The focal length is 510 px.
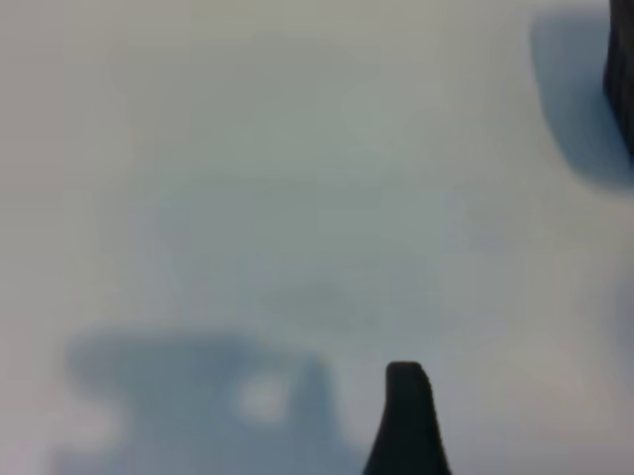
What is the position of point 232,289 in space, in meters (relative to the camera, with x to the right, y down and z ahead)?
(-0.046, 0.033, 0.258)

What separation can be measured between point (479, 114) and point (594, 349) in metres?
0.14

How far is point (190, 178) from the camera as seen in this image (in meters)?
0.28

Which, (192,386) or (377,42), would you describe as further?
(377,42)

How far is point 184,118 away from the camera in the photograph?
29.8 centimetres

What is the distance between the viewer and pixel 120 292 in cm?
25.8

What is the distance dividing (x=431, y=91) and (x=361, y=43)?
5.5cm

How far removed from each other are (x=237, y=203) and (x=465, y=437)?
0.526 feet

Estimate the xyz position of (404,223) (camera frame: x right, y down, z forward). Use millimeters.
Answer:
(43, -1, 272)

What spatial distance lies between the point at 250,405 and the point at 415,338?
3.31 inches

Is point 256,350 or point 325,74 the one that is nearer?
point 256,350

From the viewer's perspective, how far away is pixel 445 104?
303 mm

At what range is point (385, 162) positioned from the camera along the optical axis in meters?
0.29

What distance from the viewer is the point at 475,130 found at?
296mm

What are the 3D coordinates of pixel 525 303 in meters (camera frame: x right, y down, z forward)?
(0.101, 0.039, 0.256)

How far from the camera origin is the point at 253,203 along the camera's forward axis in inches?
10.90

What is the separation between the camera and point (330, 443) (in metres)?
0.23

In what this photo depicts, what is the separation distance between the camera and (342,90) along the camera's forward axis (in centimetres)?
30.7

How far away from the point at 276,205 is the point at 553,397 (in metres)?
0.16

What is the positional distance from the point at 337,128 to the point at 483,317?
13.1 centimetres
